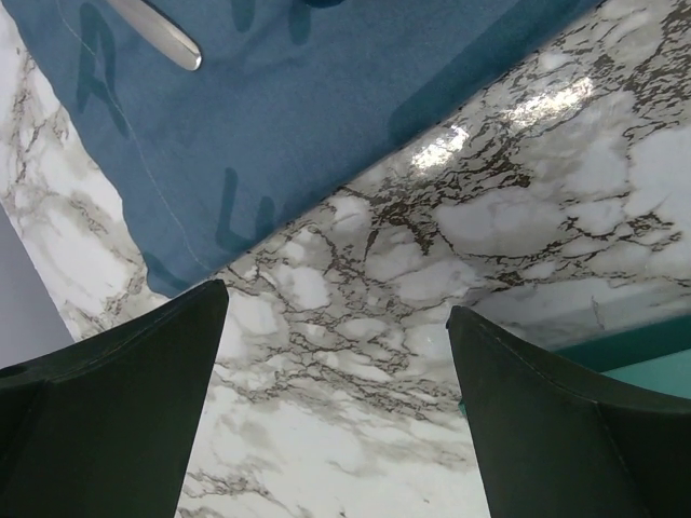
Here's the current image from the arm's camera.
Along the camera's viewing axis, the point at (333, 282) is 19 cm out.
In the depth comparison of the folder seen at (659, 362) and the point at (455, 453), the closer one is the folder seen at (659, 362).
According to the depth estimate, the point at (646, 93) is 11 cm from the camera.
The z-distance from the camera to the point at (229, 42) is 16 cm.
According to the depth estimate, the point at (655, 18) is 10 cm from the camera.
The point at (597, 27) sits 11 cm from the camera.
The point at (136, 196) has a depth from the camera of 22 cm.
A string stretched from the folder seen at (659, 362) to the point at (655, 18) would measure 9 cm.
